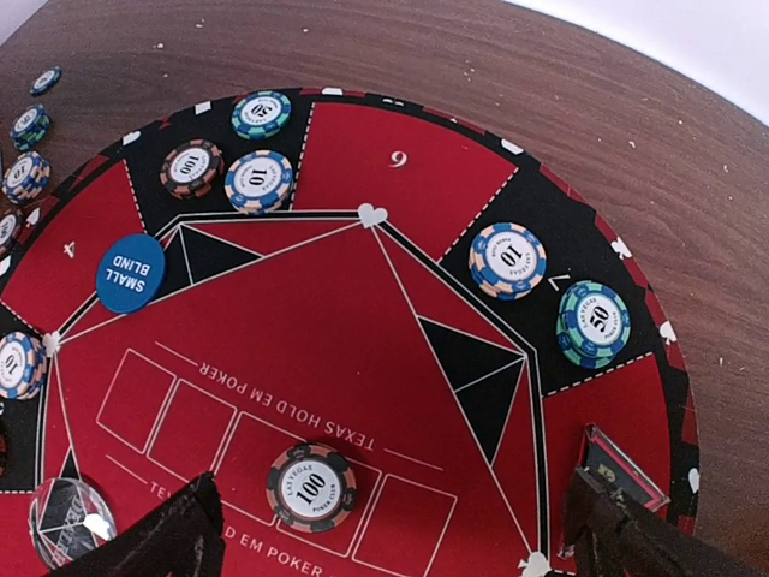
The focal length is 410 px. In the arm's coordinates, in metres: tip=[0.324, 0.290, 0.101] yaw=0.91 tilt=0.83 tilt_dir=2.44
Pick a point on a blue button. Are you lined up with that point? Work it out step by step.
Blue button: at (132, 269)
Where the gripper would land if lowered vertically: (389, 481)
Gap right in the picture ≈ -0.143 m
Gap up in the picture ≈ 0.104 m
Picture right, in the arm's axes = (cos(yaw), sin(yaw)) = (cos(0.91), sin(0.91)) = (0.614, 0.790)
Picture up, in the arm's axes = (-sin(yaw), cos(yaw)) = (-0.790, 0.614)
Move = gap right · picture right + gap up · picture up = -0.143 · (0.614, 0.790) + 0.104 · (-0.790, 0.614) = (-0.170, -0.049) m
Target = tip + move = (0.324, 0.290) + (-0.170, -0.049) = (0.154, 0.241) m
Distance to move = √((-0.170)² + (-0.049)²) = 0.177 m
Lined up (within 0.02 m)? 0.177 ≥ 0.02, so no
